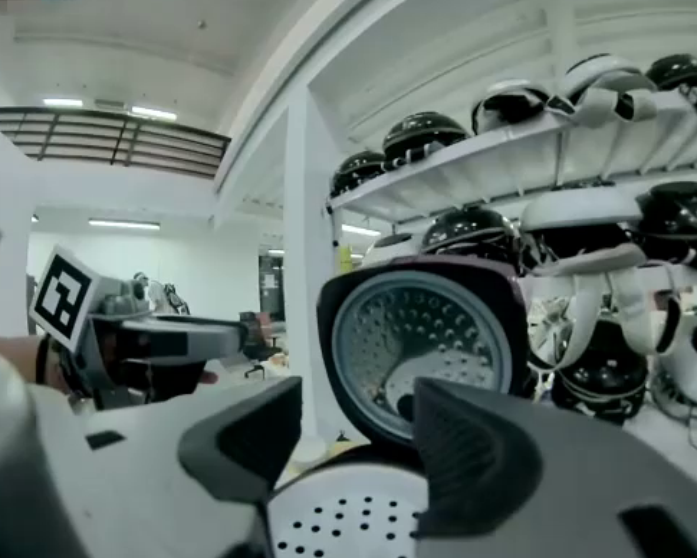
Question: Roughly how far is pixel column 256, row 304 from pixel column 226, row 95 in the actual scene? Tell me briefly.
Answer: approx 14.7 feet

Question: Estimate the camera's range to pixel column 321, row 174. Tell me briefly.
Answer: About 3.4 feet.

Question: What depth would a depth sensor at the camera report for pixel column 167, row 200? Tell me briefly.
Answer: Roughly 9.1 feet from the viewpoint.

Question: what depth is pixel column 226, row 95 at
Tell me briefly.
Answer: 11.0 feet or so.

